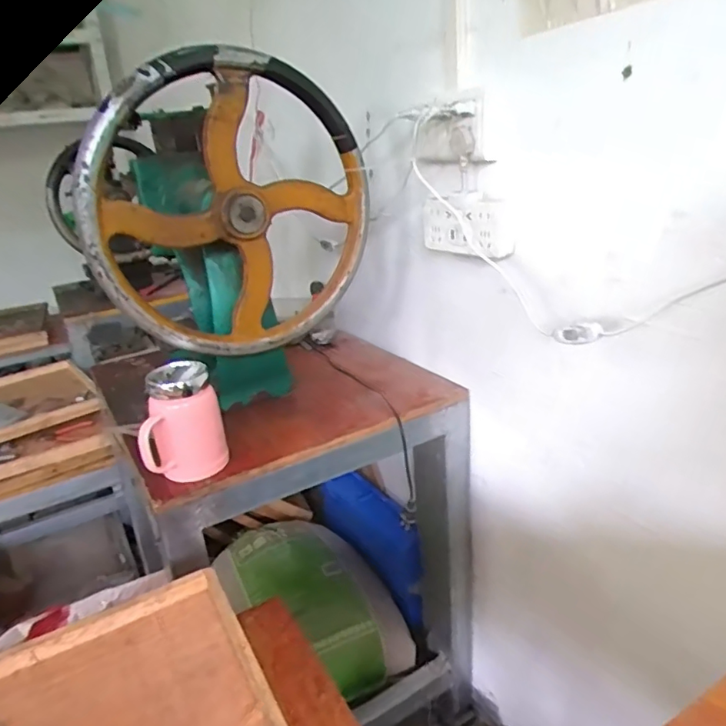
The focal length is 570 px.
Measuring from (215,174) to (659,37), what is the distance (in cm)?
51.2

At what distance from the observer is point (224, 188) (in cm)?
73.9

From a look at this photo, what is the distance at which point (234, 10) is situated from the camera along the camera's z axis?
1.168 m

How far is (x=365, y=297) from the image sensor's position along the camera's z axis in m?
1.147

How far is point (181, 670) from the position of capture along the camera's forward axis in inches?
21.82

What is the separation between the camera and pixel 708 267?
0.557 metres

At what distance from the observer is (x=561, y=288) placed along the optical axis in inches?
27.55

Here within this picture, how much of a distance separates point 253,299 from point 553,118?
45.3 centimetres

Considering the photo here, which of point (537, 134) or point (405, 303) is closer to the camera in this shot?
point (537, 134)

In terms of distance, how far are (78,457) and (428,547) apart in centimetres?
75.3

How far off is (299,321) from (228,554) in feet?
2.402

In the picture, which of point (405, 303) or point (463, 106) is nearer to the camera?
point (463, 106)

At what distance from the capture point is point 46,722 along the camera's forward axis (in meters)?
0.501

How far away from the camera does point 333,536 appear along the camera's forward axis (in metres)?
1.258

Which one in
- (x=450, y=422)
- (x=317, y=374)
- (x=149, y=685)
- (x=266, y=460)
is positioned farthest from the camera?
(x=317, y=374)

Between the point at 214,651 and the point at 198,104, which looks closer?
the point at 214,651

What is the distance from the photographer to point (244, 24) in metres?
1.173

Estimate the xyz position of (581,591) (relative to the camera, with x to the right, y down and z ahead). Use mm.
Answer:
(350, 366, 913)

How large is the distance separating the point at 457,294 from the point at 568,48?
0.369 m

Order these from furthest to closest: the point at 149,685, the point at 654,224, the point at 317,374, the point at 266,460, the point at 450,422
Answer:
the point at 317,374, the point at 450,422, the point at 266,460, the point at 654,224, the point at 149,685

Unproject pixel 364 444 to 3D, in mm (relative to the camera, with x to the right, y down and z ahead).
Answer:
(3, 119, 834)

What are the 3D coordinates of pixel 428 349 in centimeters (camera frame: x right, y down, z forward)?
(11.7, -2.4, 101.8)

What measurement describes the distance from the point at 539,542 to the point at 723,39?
29.39 inches
